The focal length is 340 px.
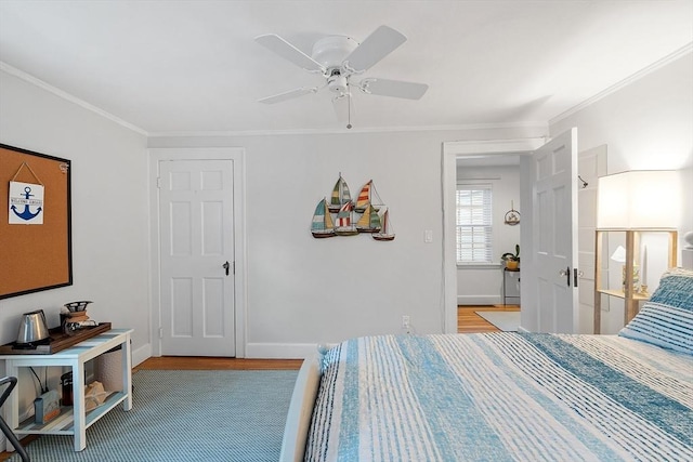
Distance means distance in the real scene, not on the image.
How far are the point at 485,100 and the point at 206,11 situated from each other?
6.65ft

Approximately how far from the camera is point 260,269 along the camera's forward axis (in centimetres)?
339

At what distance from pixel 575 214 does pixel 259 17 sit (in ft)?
7.55

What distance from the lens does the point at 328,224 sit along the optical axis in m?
3.31

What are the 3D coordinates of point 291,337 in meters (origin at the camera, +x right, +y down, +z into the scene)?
(-0.55, 1.07, 3.39)

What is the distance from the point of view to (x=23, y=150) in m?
2.09

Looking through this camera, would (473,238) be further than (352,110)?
Yes

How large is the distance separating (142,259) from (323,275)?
70.4 inches

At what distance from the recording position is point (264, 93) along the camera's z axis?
2453 millimetres

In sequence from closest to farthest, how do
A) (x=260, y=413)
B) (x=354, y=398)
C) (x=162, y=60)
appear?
(x=354, y=398) → (x=162, y=60) → (x=260, y=413)

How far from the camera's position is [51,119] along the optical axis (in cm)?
233

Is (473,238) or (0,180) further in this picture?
(473,238)

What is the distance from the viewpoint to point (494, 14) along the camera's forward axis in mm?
1570

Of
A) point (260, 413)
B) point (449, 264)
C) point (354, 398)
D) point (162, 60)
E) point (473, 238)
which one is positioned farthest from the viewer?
point (473, 238)

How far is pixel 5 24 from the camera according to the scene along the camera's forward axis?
1.61 metres

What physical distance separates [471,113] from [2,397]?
11.4 feet

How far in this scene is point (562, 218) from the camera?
8.20 feet

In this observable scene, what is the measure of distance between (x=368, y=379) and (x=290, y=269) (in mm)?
2232

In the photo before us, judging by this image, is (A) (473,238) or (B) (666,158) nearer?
(B) (666,158)

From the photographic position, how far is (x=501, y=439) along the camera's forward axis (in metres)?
0.87

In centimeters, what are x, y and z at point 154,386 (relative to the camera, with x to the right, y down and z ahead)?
(-158, 128, 277)

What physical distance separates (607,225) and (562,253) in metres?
0.44

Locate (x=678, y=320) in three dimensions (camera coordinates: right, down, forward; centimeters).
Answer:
(145, 39, 147)
